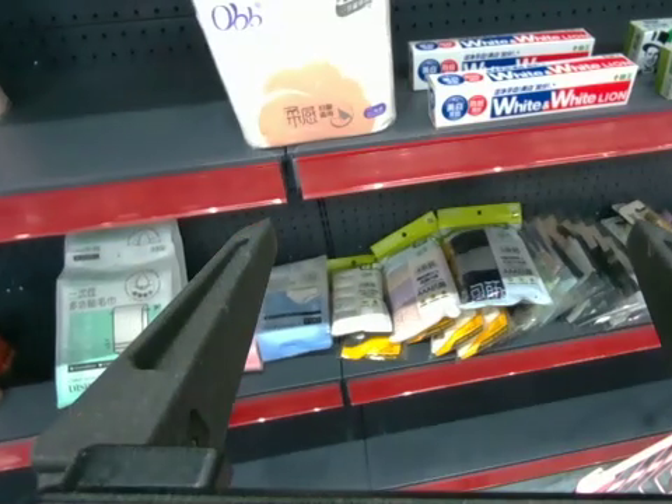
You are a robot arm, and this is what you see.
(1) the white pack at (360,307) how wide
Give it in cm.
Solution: approximately 8.4 centimeters
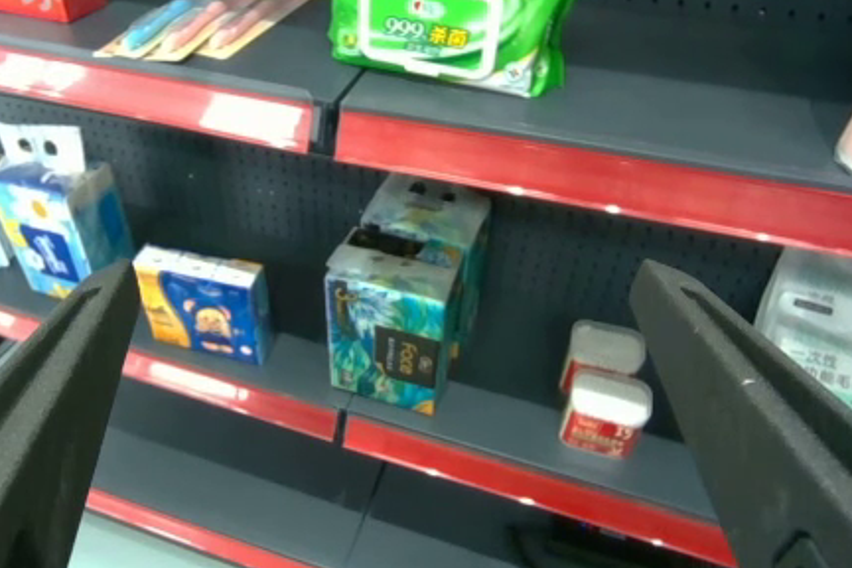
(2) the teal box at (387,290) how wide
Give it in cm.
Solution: approximately 13.2 centimeters
